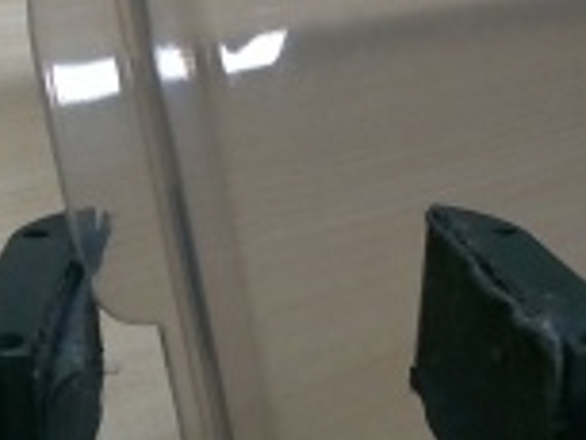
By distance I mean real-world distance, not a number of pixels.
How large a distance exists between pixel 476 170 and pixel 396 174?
0.077ft

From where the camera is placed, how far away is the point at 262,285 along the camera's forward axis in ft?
0.552

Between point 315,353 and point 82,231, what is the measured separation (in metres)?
0.075

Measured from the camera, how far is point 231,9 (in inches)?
8.09

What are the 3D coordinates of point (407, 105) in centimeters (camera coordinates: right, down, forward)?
(2.8, -2.9, 21.2)

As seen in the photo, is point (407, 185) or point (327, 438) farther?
point (407, 185)

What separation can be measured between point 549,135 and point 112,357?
0.445 feet

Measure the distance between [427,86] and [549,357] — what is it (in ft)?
0.495

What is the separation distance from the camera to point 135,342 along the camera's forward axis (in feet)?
0.491

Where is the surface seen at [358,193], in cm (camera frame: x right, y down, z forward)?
(1.4, -0.6, 19.0)

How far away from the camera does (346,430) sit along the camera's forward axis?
156mm

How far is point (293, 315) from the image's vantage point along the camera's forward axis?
0.167 m

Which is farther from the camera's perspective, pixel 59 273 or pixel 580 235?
pixel 580 235

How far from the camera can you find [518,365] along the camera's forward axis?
0.264 feet

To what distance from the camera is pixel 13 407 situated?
0.229ft

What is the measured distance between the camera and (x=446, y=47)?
0.229m

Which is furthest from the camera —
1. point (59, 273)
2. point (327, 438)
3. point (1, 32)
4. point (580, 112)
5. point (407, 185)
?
point (580, 112)

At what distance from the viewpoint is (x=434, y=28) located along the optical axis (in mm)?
232

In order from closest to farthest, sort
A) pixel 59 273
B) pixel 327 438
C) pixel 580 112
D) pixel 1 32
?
pixel 59 273 → pixel 327 438 → pixel 1 32 → pixel 580 112

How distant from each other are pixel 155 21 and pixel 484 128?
0.287 ft

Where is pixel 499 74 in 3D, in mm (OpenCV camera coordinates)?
(55, -39, 232)

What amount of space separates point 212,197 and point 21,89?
0.047 m
